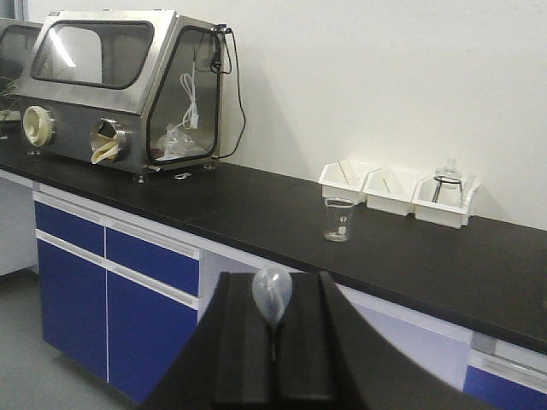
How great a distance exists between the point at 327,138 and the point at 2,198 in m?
1.592

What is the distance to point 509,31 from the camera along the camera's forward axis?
4.130ft

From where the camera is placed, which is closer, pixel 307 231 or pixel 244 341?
pixel 244 341

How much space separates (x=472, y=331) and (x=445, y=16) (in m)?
1.018

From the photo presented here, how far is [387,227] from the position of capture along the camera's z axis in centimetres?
119.4

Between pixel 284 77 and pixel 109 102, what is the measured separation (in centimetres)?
67.0

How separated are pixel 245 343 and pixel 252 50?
1.767 m

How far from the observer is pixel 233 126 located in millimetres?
1847

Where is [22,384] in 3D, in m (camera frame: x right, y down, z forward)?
(-0.899, 0.689, 1.520)

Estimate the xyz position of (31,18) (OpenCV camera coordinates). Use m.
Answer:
(-1.471, -1.068, 2.574)

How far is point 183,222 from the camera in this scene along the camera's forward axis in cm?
109.5

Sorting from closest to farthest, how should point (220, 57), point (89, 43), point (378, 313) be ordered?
point (378, 313) < point (220, 57) < point (89, 43)

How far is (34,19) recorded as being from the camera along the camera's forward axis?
2.557 m

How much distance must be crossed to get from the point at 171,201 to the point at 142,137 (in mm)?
270

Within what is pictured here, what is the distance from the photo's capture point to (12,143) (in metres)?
1.922

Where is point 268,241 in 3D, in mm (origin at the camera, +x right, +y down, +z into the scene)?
(-10, 116, 1008)

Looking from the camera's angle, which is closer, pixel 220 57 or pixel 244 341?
pixel 244 341

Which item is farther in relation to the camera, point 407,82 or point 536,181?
point 407,82

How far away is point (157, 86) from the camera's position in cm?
138.7

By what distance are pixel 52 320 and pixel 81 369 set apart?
22.4 centimetres

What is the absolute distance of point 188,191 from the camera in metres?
1.385

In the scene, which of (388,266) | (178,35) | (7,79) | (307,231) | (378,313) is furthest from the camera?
(7,79)

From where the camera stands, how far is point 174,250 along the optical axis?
1.151 metres
